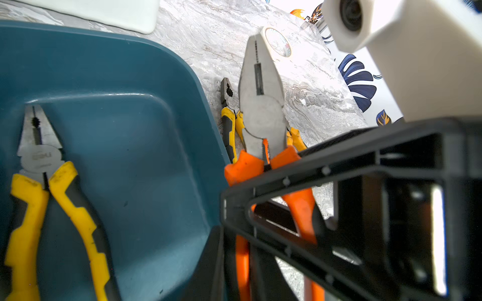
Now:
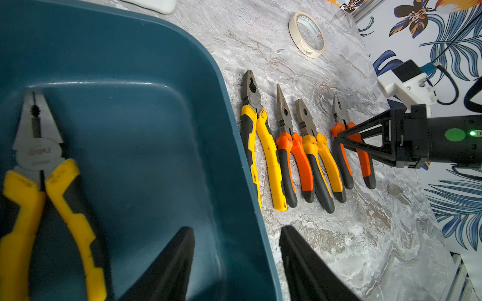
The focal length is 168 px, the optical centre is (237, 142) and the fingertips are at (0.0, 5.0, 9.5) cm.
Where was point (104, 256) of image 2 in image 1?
[105, 242]
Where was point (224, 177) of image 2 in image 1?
[208, 168]
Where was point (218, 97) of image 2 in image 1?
[198, 102]
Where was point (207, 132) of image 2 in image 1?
[191, 133]
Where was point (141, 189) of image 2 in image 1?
[134, 185]
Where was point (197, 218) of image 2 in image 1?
[187, 208]
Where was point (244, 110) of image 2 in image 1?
[223, 112]
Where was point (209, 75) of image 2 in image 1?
[188, 83]
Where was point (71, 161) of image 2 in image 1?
[70, 163]
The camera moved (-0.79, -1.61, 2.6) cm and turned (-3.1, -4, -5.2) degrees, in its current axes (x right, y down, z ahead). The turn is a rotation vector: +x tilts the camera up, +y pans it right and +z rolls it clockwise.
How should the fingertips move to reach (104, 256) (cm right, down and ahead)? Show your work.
Match in image 1: (105, 242)
Lens distortion: small
Corrected for the turn = (105, 242) rotated by (3.1, 4, 5.2) degrees = (119, 215)
Parallax in y = 215 - 256 = -41 px
Pixels from centre = 215 - 142 = 73 px
Depth = (focal length * move down - pixels from centre * move ahead) / parallax = (168 * (-1.61) - 73 * 2.6) / (-41) = (-270.48 - 189.8) / (-41) = -460.28 / (-41) = 11.2 cm
Right of the camera: about -8.9 cm
Down from the camera: about 7.1 cm
Offset = (right, down, depth) - fingertips = (-8.9, 7.1, 11.2) - (0.0, 5.0, 9.5) = (-8.9, 2.1, 1.7) cm
Is that point where the fingertips would close? no
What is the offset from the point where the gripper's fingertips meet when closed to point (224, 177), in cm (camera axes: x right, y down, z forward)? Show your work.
Match in image 1: (208, 168)
Lens distortion: small
Corrected for the turn = (208, 168) rotated by (3.1, 4, 5.2) degrees = (218, 156)
Parallax in y = 156 - 177 = -21 px
Pixels from centre = 156 - 142 = 14 px
Depth = (focal length * move down - pixels from centre * move ahead) / parallax = (168 * (-1.61) - 14 * 2.6) / (-21) = (-270.48 - 36.4) / (-21) = -306.88 / (-21) = 14.6 cm
Right of the camera: about -1.2 cm
Down from the camera: about 2.9 cm
Offset = (right, down, depth) - fingertips = (-1.2, 2.9, 14.6) - (0.0, 5.0, 9.5) = (-1.2, -2.1, 5.1) cm
Is that point where the fingertips would close? no
